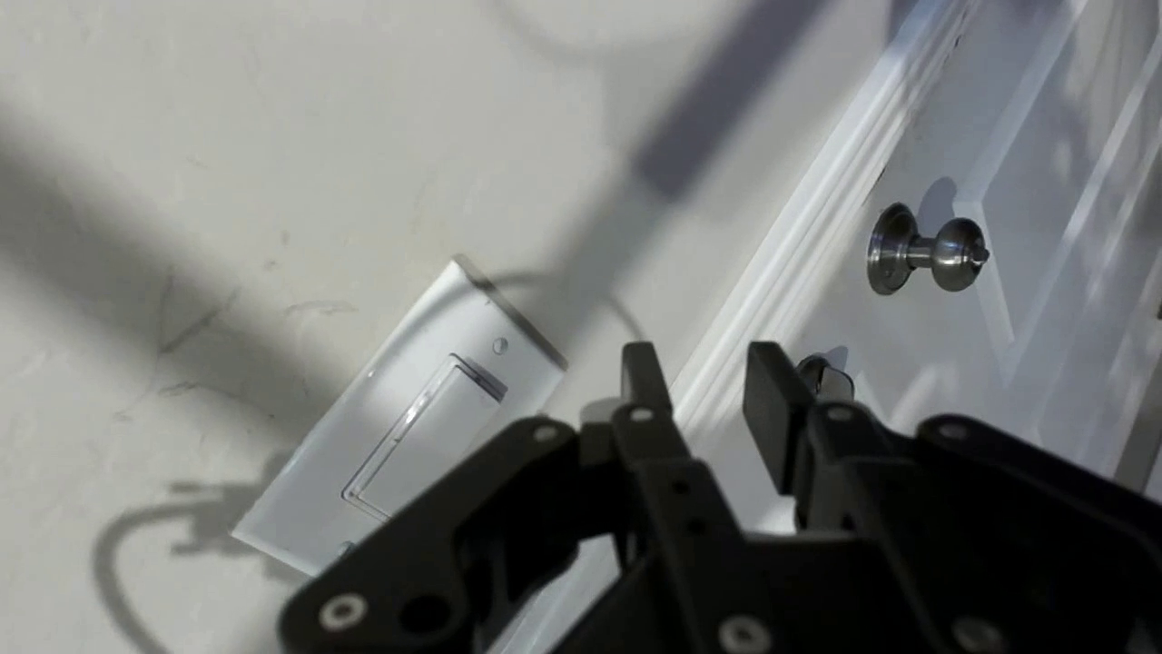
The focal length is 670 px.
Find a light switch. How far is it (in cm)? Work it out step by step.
Location: (427, 422)
Endpoints: (296, 570), (515, 311)
Apparent size = sqrt((515 - 296)^2 + (570 - 311)^2) = 339 px
Actual size ≈ 13.0 cm
Distance = focal length * actual size / apparent size = 670 * 13.0 / 339 = 25.7 cm
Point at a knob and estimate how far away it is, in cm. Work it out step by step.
Location: (959, 254)
Endpoints: (869, 244), (981, 269)
Apparent size = sqrt((981 - 869)^2 + (269 - 244)^2) = 115 px
Actual size ≈ 8.0 cm
Distance = focal length * actual size / apparent size = 670 * 8.0 / 115 = 46.6 cm
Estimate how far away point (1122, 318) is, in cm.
108.4
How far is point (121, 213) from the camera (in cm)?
19.4
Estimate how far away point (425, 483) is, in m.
0.269
